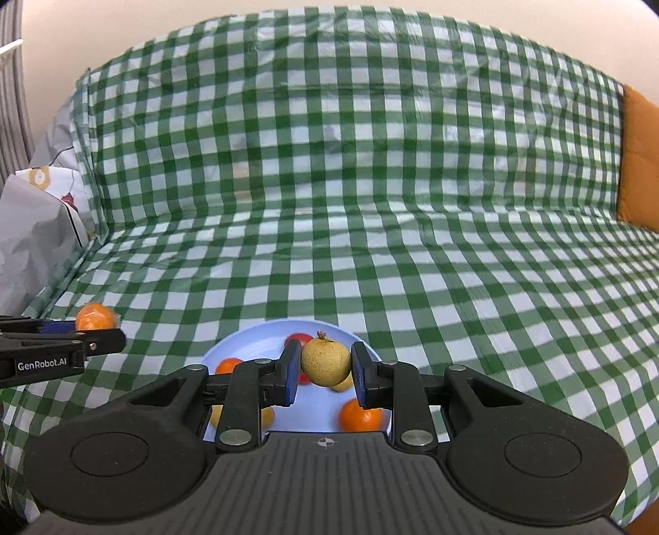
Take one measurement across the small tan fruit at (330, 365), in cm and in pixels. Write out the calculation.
Real size ~ 2.2 cm
Endpoints: (303, 349), (347, 375)
Apparent size = sqrt((347 - 303)**2 + (375 - 349)**2) = 51 px
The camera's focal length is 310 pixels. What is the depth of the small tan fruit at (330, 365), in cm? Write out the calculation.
Distance from the camera = focal length * real size / apparent size = 310 * 2.2 / 51 = 13.4 cm
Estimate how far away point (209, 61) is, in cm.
47.3
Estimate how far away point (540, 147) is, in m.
0.55
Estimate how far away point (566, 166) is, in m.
0.56
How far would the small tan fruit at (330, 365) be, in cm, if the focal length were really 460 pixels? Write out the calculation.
Distance from the camera = focal length * real size / apparent size = 460 * 2.2 / 51 = 19.8 cm
